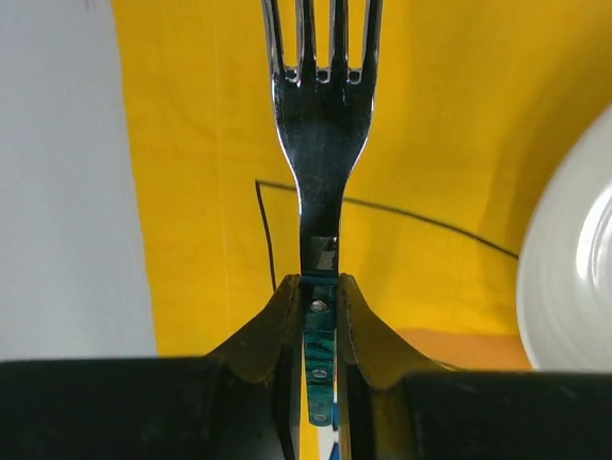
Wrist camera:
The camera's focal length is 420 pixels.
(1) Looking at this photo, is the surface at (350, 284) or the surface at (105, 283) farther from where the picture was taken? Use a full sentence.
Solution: Of the surface at (350, 284) and the surface at (105, 283), the one farther from the camera is the surface at (105, 283).
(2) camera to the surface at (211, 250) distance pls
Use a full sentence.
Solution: The distance from the camera to the surface at (211, 250) comes out to 20.7 cm.
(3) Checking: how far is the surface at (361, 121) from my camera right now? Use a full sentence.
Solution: The camera is separated from the surface at (361, 121) by 10.4 cm.
